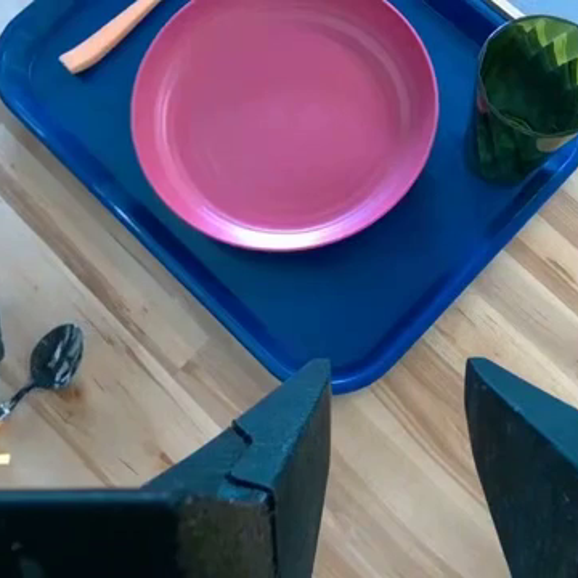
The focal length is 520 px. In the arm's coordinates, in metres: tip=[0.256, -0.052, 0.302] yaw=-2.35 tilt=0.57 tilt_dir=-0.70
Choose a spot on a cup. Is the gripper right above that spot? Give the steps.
Cup: pixel (543, 63)
Spot straight below the gripper: (390, 396)
Offset right in the picture ≈ 0.112 m
Offset up in the picture ≈ 0.232 m
Picture right, in the arm's axes = (cos(yaw), sin(yaw)) = (cos(-2.35), sin(-2.35)) = (-0.703, -0.711)
Picture up, in the arm's axes = (-sin(yaw), cos(yaw)) = (0.711, -0.703)
Move = offset right × picture right + offset up × picture up = 0.112 × (-0.703, -0.711) + 0.232 × (0.711, -0.703) = (0.086, -0.243) m
New position = tip + move = (0.256, -0.052) + (0.086, -0.243) = (0.342, -0.295) m
Length of the move = √(0.086² + (-0.243)²) = 0.258 m
Lined up (within 0.02 m)? 0.258 ≥ 0.02, so no
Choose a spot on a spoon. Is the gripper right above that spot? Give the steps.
Spoon: pixel (58, 350)
Spot straight below the gripper: (390, 396)
Offset right in the picture ≈ -0.261 m
Offset up in the picture ≈ 0.034 m
Picture right, in the arm's axes = (cos(yaw), sin(yaw)) = (cos(-2.35), sin(-2.35)) = (-0.703, -0.711)
Picture up, in the arm's axes = (-sin(yaw), cos(yaw)) = (0.711, -0.703)
Move = offset right × picture right + offset up × picture up = -0.261 × (-0.703, -0.711) + 0.034 × (0.711, -0.703) = (0.208, 0.162) m
New position = tip + move = (0.256, -0.052) + (0.208, 0.162) = (0.464, 0.110) m
Length of the move = √(0.208² + 0.162²) = 0.264 m
Lined up (within 0.02 m)? 0.264 ≥ 0.02, so no
